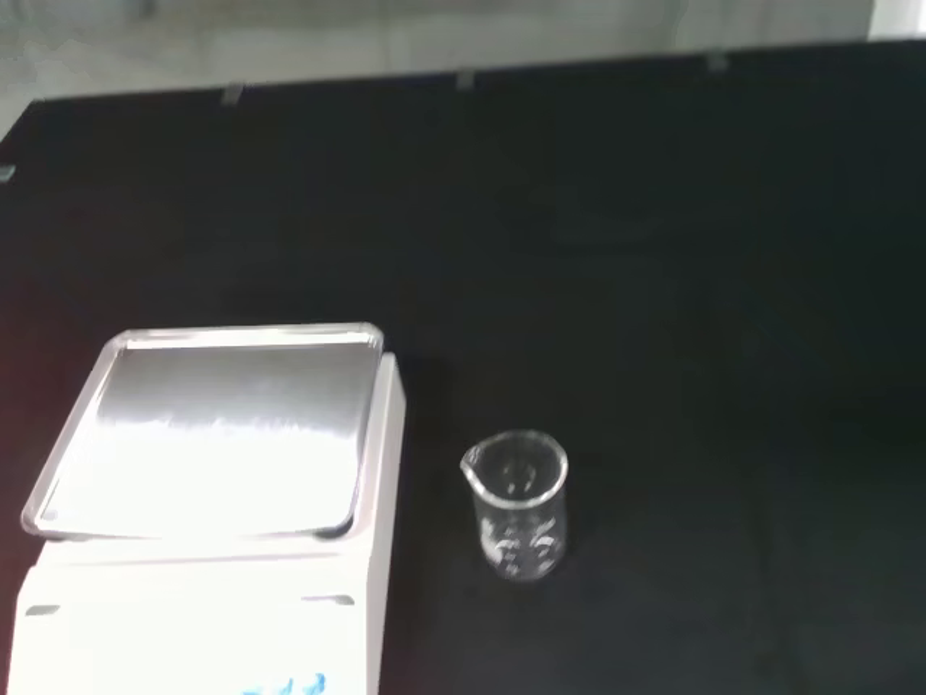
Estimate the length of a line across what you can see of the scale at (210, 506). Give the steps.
True span ≈ 20.5 cm
Edge pixels: (23, 509), (394, 509)
Span in pixels = 394 - 23 = 371 px
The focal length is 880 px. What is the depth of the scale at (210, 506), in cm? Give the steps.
Distance = focal length · true span / span in pixels = 880 · 20.5 / 371 = 48.6 cm
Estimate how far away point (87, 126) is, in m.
0.945
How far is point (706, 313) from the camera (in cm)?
66.1
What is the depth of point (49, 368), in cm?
68.2
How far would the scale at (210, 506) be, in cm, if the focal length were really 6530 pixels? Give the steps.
Distance = focal length · true span / span in pixels = 6530 · 20.5 / 371 = 360.8 cm
